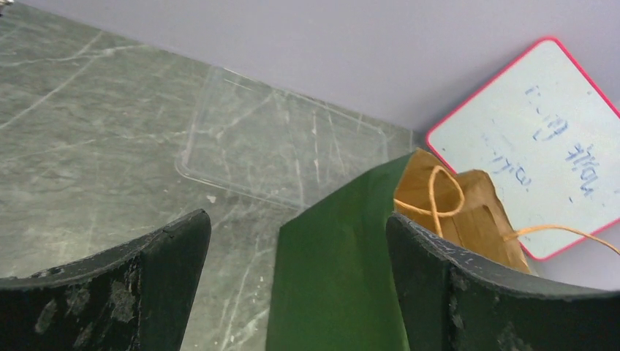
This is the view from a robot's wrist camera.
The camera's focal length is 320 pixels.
Pixel [360, 60] or pixel [347, 112], farther from camera?

pixel [347, 112]

So how far away from us is pixel [283, 60] in this picture? Use mm. Roughly is fine. Just the number.

597

Can you see whether pixel [564, 161] or pixel [535, 25] is farther from the camera?

pixel [564, 161]

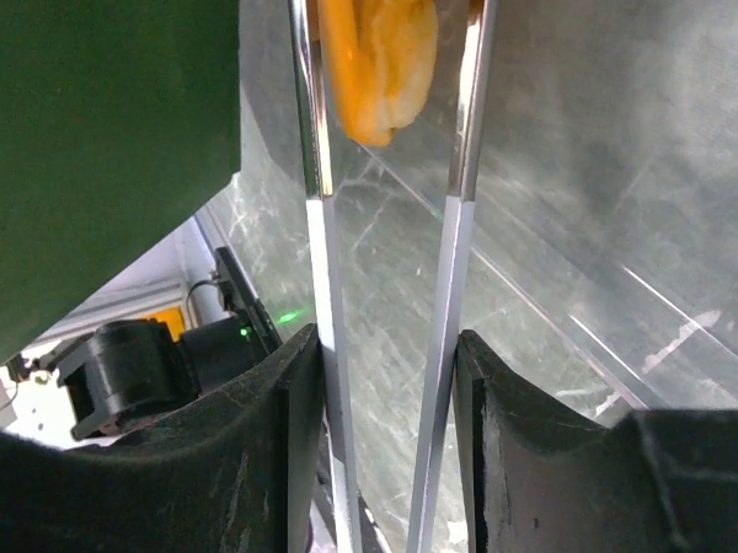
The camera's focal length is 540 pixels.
Pixel [433, 198] or pixel [272, 400], farther from camera?

pixel [433, 198]

So how far away from us is pixel [621, 295] in this picture? Use mm. Roughly is fine. Just the number.

144

Can you see whether pixel [134, 20] or pixel [725, 296] is farther from the camera?

pixel [134, 20]

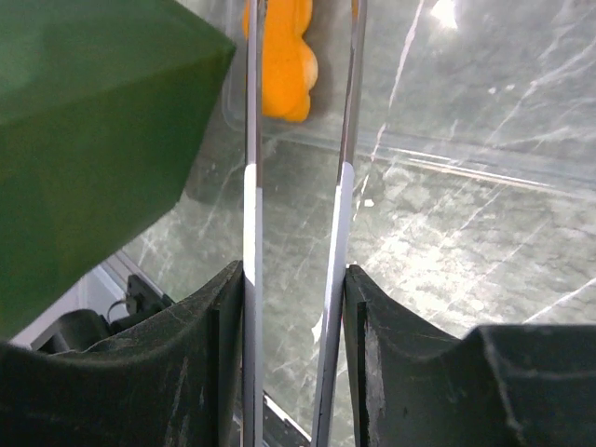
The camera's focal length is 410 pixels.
Pixel [119, 103] or pixel [268, 138], farther from camera?

pixel [268, 138]

So how far away from us is pixel [302, 366] in this picture? Use mm. Roughly is fine. Just the number.

409

Can you see whether pixel [569, 108] or pixel [320, 97] is farther from the camera?

pixel [320, 97]

